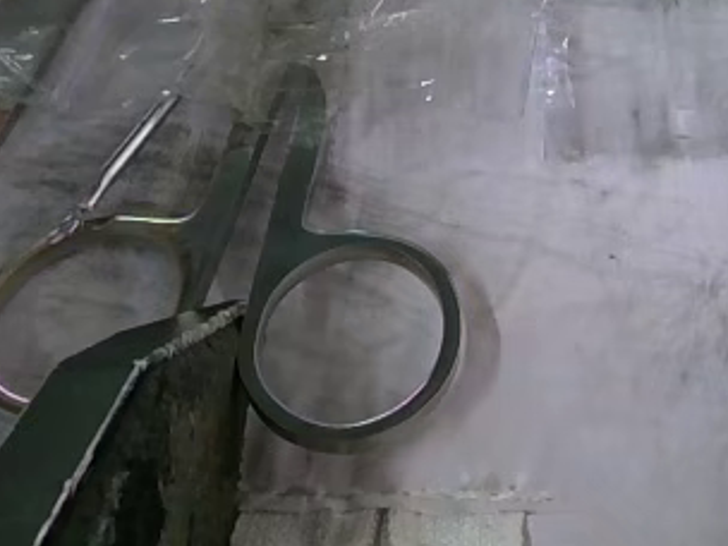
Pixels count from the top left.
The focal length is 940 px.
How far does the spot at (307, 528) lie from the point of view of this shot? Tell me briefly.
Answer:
Approximately 0.093 m.
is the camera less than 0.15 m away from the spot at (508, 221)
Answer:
Yep.
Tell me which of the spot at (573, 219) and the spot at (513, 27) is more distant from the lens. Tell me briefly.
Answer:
I'd go with the spot at (513, 27).
